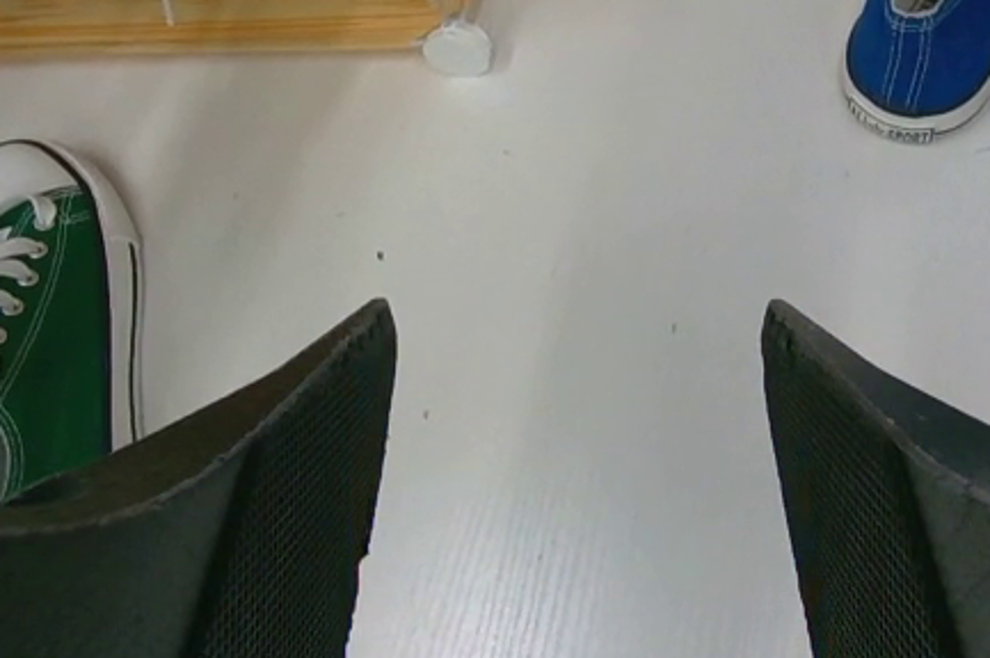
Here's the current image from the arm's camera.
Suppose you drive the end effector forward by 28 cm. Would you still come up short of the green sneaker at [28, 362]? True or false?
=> false
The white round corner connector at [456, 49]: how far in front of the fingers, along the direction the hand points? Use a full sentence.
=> In the pointing direction, the distance still to close between the jaws and the white round corner connector at [456, 49] is 283 mm.
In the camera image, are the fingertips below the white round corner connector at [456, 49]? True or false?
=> True.
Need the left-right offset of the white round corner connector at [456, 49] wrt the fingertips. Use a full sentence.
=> Centering the tool tip on the white round corner connector at [456, 49] calls for a sideways translation of 64 mm left.
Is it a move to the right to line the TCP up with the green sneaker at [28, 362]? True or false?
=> false
